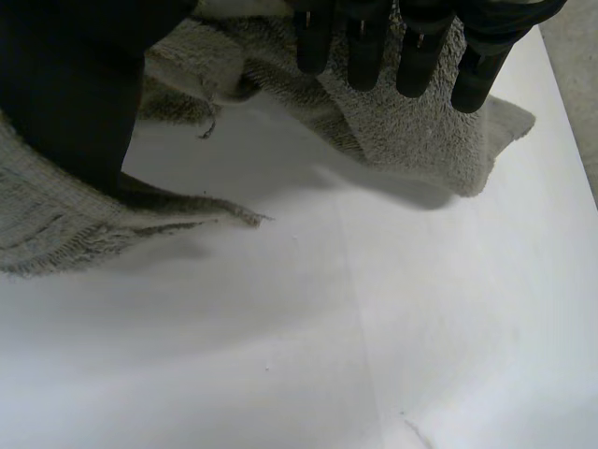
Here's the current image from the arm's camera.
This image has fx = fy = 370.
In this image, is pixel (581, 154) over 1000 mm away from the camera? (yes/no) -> no
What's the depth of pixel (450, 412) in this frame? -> 28.8 cm
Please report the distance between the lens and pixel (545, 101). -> 57.0 cm
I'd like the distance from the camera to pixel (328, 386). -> 23.4 cm
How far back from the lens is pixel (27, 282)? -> 16.4 cm
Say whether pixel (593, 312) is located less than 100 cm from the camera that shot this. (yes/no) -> yes
